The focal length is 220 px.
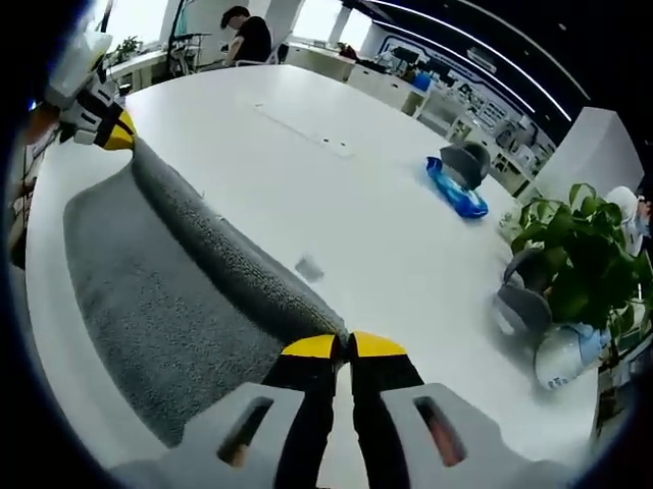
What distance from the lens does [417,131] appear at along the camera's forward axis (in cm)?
63.4

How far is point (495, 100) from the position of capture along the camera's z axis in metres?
3.577

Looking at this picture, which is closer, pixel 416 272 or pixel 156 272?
pixel 156 272

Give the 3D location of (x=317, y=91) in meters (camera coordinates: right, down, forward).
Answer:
(-0.065, -0.483, 0.590)

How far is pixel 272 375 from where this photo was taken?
0.215ft

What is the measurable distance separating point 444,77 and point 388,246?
6.117 meters

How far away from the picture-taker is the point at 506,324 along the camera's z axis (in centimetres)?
23.9

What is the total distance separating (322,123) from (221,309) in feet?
1.352

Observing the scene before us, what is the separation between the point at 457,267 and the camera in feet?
0.908

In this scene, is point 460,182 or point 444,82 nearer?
point 460,182

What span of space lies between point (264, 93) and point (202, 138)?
0.974 feet

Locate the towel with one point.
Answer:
(153, 295)

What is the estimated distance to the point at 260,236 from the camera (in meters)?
0.205

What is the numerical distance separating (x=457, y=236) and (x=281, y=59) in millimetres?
3378

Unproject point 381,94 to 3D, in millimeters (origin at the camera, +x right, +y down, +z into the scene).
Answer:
(518, -1713, 2124)

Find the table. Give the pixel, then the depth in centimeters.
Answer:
(306, 173), 28.9 centimeters

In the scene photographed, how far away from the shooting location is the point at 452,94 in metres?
2.213

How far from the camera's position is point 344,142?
38.7 cm

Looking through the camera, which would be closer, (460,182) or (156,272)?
(156,272)
